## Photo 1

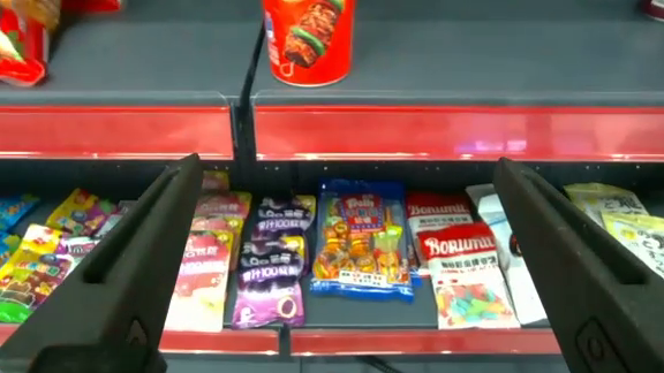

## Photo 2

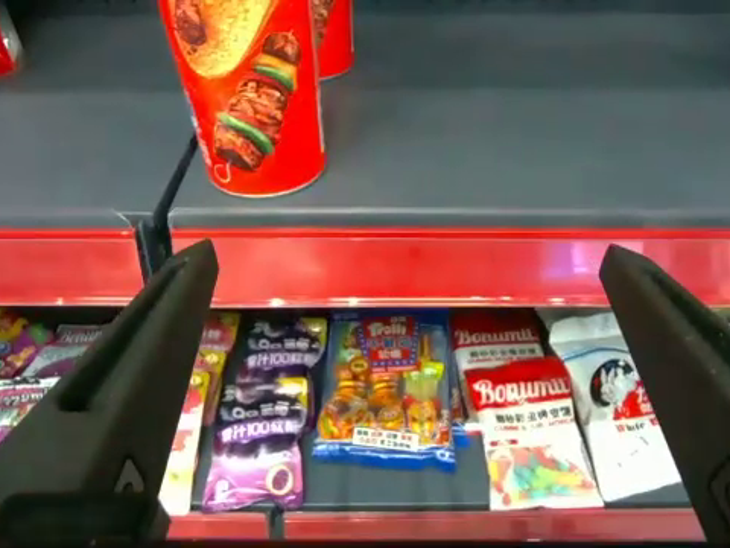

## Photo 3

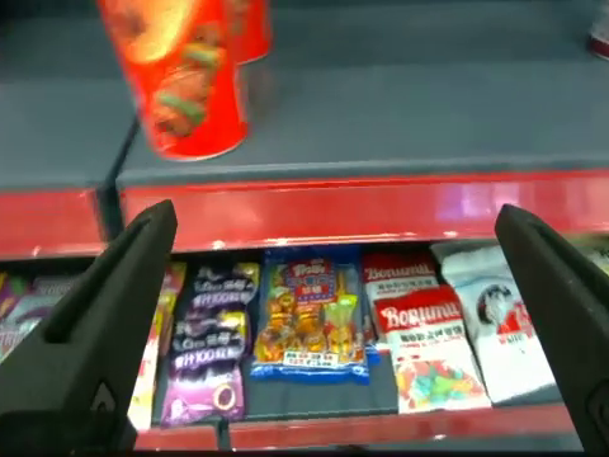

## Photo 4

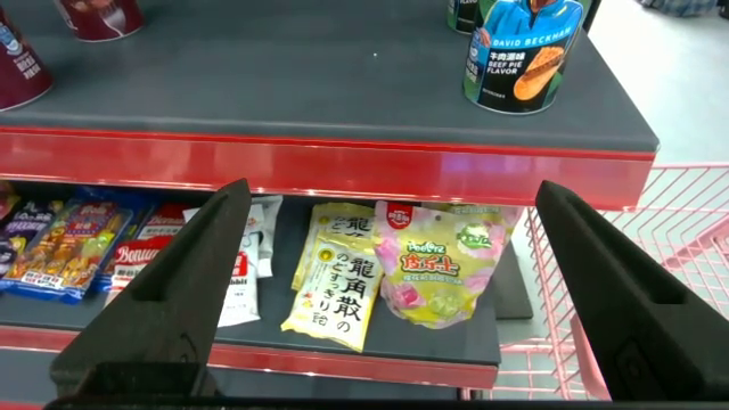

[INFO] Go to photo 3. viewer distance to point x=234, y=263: 69.5 centimetres
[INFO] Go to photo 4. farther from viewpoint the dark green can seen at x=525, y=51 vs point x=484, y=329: point x=484, y=329
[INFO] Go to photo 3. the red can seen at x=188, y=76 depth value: 22.5 centimetres
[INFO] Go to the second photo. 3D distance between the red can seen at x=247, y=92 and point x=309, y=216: 6.3 centimetres
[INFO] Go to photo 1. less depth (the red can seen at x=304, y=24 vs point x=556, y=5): the red can seen at x=304, y=24
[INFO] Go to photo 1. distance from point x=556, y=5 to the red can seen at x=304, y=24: 31.2 centimetres
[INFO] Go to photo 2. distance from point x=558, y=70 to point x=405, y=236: 21.7 centimetres
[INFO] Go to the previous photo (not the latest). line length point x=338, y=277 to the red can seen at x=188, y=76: 47.2 centimetres
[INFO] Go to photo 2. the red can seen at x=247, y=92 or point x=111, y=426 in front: point x=111, y=426
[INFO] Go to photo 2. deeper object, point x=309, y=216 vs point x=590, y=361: point x=590, y=361
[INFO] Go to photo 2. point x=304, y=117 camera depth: 24.1 centimetres
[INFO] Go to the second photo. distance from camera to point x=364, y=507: 53.6 centimetres
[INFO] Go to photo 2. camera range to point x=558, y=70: 36.3 centimetres
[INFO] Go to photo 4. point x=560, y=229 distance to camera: 11.5 centimetres
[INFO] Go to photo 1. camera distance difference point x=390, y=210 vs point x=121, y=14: 30.5 centimetres
